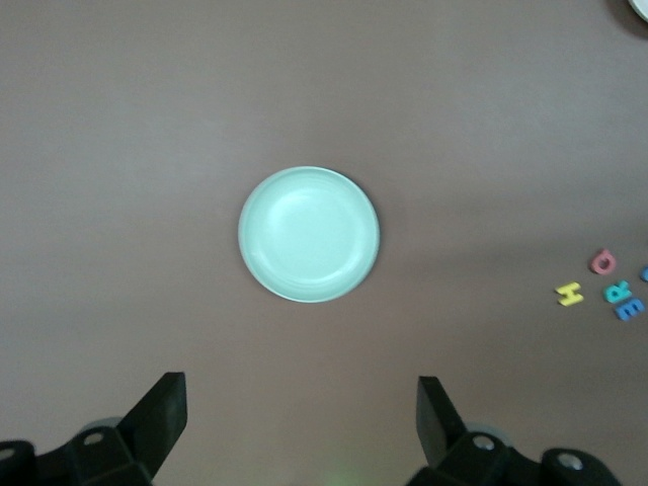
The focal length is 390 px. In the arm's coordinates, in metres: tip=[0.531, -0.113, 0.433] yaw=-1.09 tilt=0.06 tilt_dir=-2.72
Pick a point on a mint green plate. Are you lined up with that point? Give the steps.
Mint green plate: pixel (309, 235)
Spot straight below the gripper: (321, 245)
Offset right in the picture ≈ -0.018 m
Offset up in the picture ≈ 0.015 m
Picture right, in the arm's axes = (cos(yaw), sin(yaw)) = (cos(-1.09), sin(-1.09)) = (0.462, -0.887)
Picture up, in the arm's axes = (-sin(yaw), cos(yaw)) = (0.887, 0.462)
Move = offset right * picture right + offset up * picture up = -0.018 * (0.462, -0.887) + 0.015 * (0.887, 0.462) = (0.005, 0.023) m
Goal = tip + move = (0.531, -0.113) + (0.005, 0.023) = (0.536, -0.090) m
Length of the move = sqrt(0.005^2 + 0.023^2) = 0.024 m
Lined up (within 0.02 m)? 0.024 >= 0.02, so no
